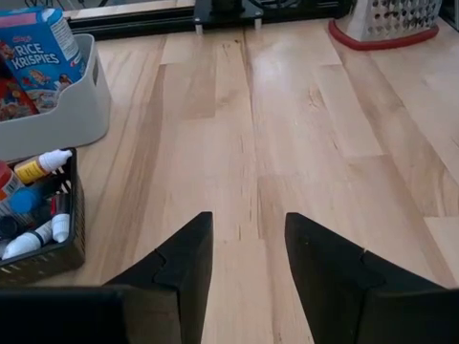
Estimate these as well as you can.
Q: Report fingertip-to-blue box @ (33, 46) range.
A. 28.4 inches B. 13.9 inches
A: B
